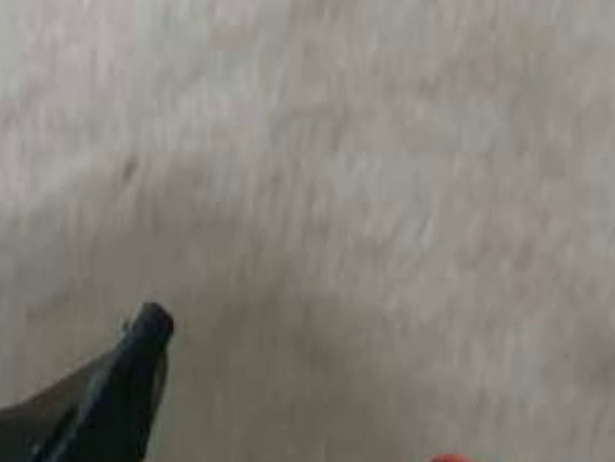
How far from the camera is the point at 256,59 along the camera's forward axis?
1.563ft

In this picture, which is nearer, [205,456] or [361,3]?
[205,456]

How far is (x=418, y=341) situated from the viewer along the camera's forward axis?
346 millimetres

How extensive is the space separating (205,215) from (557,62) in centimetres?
19.7

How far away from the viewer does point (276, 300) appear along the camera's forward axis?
38.2 cm

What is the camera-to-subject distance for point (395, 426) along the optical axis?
12.92 inches

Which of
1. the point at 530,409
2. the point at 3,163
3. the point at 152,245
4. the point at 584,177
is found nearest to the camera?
the point at 530,409

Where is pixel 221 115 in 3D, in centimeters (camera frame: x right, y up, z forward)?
(-4.7, 4.7, 46.1)

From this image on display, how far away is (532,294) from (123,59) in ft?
0.950

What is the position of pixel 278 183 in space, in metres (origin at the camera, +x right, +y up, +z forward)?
(-0.014, 0.017, 0.421)

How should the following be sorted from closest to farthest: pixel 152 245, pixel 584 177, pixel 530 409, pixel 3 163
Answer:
pixel 530 409, pixel 584 177, pixel 152 245, pixel 3 163

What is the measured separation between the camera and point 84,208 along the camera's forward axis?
1.488 feet

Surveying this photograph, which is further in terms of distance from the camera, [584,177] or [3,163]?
[3,163]

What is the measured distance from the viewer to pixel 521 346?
0.330 meters

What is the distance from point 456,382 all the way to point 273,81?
192 millimetres

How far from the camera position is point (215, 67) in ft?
1.585

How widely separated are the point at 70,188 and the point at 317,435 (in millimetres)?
204

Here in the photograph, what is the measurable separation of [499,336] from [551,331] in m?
0.023

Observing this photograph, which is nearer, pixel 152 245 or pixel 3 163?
pixel 152 245

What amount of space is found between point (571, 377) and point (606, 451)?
30 mm

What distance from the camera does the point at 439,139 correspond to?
1.328 feet

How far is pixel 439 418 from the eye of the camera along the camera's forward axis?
0.324m

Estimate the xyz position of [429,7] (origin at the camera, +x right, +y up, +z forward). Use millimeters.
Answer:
(72, 97, 459)
